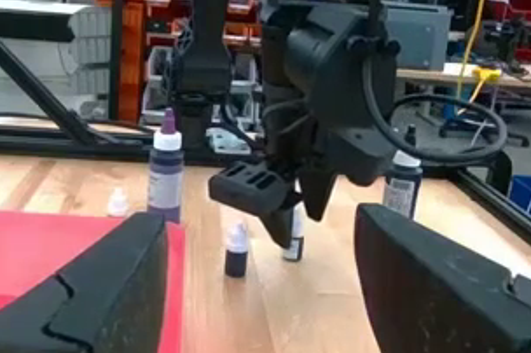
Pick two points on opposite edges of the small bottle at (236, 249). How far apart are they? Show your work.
True size ≈ 4.7 cm
Edges: (235, 277), (238, 223)
Size in pixels = √((238 − 235)² + (277 − 223)²) = 54 px
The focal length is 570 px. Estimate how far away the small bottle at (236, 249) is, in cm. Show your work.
Distance from the camera = focal length × true size / size in pixels = 570 × 4.7 / 54 = 49.6 cm
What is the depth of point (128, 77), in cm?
241.4
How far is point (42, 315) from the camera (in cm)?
6.3
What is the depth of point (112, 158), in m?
0.774
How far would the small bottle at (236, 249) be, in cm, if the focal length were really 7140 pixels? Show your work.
Distance from the camera = focal length × true size / size in pixels = 7140 × 4.7 / 54 = 621.4 cm
